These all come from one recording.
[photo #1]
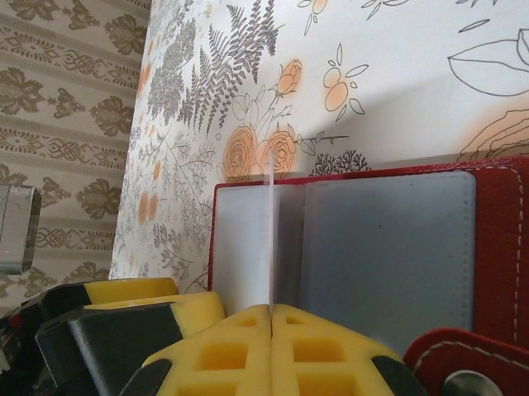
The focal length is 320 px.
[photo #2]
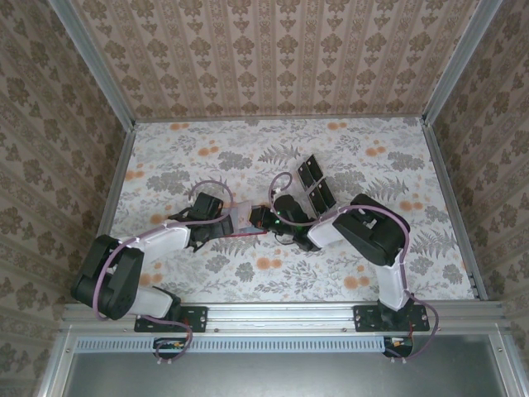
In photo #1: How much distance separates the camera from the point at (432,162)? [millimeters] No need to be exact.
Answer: 96 millimetres.
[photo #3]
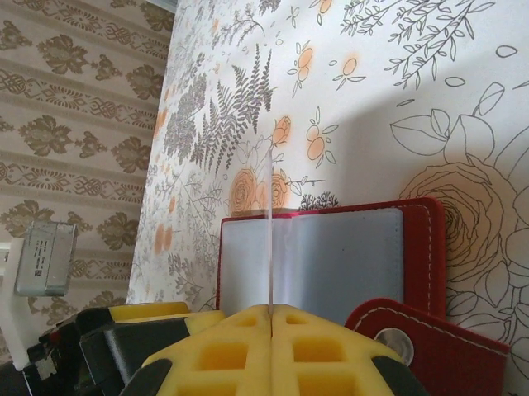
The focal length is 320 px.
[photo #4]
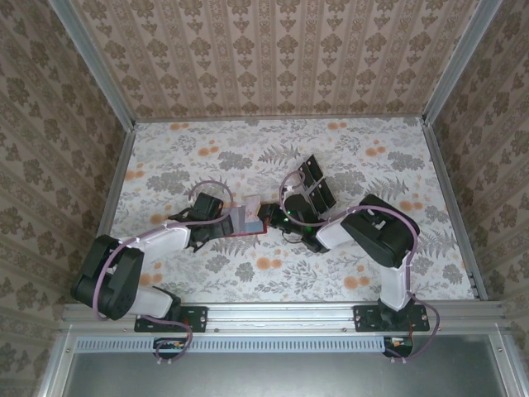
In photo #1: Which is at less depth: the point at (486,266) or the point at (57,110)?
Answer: The point at (486,266).
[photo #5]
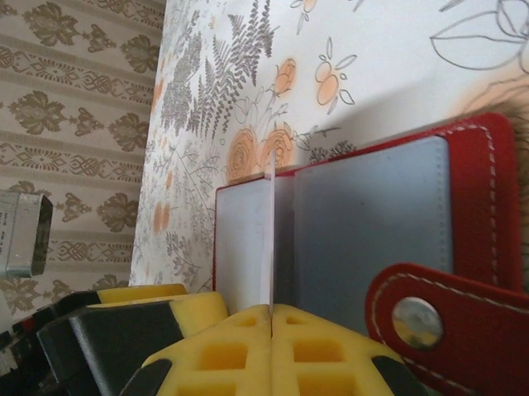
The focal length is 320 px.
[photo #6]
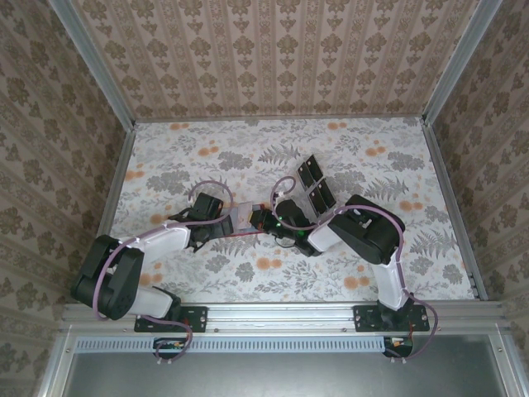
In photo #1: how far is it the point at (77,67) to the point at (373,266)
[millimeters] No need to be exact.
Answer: 582 millimetres.
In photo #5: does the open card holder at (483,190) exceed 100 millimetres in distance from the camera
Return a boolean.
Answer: False
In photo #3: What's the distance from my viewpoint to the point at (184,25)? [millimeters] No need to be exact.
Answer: 482 millimetres.
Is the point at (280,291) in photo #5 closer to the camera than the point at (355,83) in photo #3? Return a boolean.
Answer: True
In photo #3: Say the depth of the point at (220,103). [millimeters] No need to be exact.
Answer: 298 millimetres.
